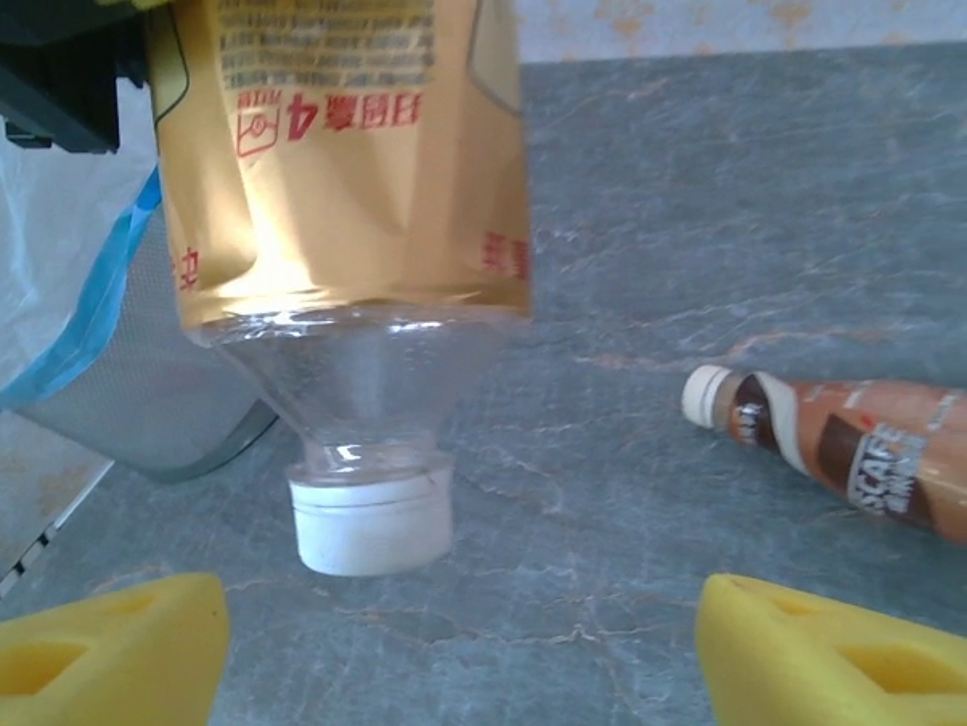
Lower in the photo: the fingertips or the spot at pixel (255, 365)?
The fingertips
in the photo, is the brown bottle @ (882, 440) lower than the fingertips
No
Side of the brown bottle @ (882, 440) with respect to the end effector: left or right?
Right
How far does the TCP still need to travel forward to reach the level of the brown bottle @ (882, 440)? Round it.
6in
